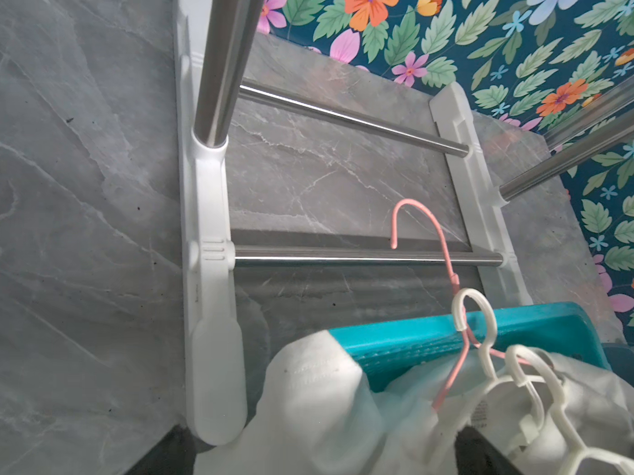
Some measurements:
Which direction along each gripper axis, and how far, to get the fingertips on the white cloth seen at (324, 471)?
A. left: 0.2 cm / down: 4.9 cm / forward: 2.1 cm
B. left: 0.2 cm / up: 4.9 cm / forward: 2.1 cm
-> A. left: 0.2 cm / down: 4.9 cm / forward: 2.1 cm
